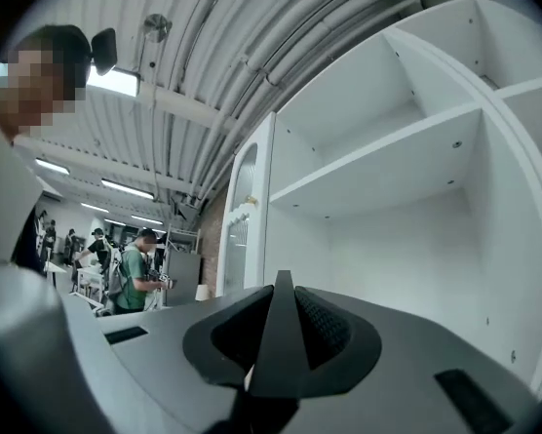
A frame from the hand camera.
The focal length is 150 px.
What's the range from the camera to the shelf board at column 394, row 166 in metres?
0.171 m
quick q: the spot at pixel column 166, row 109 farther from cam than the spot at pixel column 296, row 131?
yep
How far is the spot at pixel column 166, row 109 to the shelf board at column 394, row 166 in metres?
1.851 m
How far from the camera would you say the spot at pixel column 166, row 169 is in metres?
2.439 m
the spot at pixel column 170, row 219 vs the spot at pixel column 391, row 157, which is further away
the spot at pixel column 170, row 219
